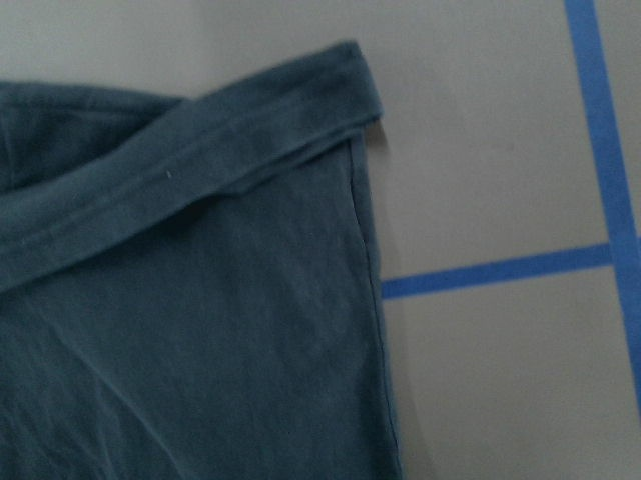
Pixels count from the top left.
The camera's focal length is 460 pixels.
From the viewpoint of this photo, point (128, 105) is 233 mm away.
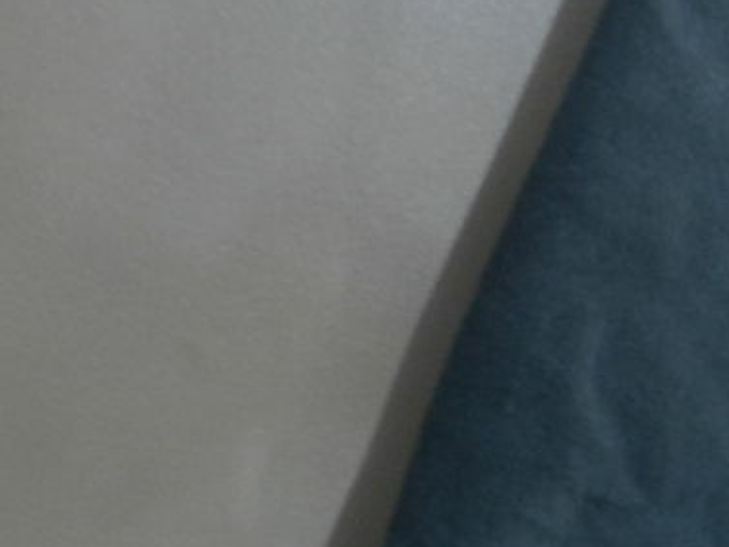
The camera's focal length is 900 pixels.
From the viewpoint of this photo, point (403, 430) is 140 mm away.
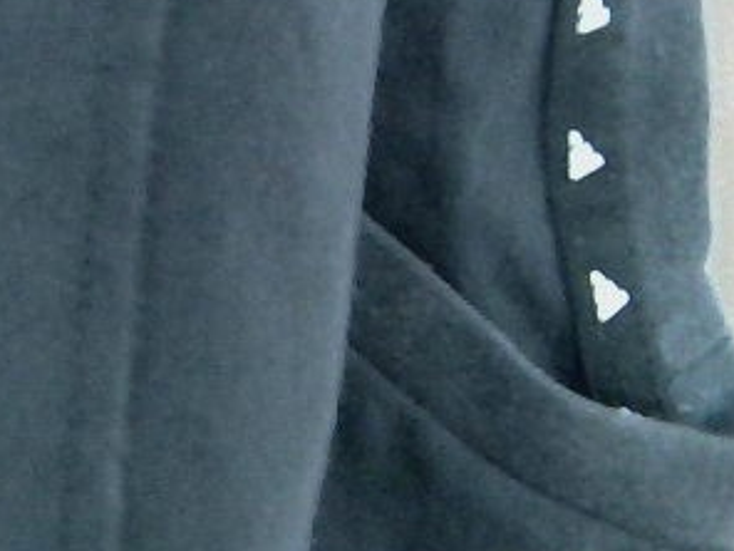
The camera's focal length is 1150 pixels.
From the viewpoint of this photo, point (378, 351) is 154 mm away.
